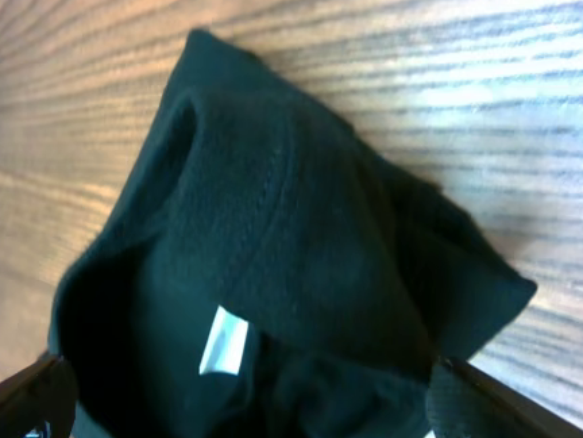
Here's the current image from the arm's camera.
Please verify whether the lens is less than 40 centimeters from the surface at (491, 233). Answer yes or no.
yes
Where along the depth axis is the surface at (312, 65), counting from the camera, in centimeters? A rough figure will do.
About 19 centimeters from the camera.
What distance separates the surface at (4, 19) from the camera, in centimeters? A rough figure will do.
27 centimeters from the camera.
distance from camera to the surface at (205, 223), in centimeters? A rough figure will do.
Roughly 11 centimeters.
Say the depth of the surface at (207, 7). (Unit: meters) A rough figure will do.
I'd estimate 0.21 meters.
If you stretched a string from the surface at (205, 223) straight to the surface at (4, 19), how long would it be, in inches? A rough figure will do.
Just about 11 inches.
